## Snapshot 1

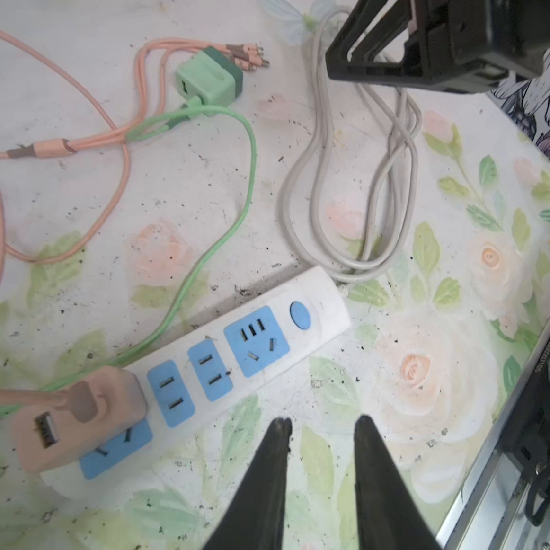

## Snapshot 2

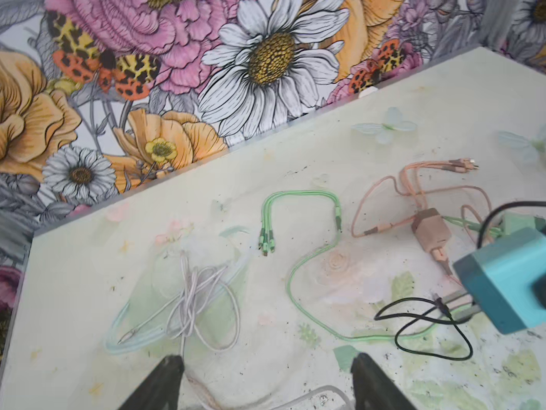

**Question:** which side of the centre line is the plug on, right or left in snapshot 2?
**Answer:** right

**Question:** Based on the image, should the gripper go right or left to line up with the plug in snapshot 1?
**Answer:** left

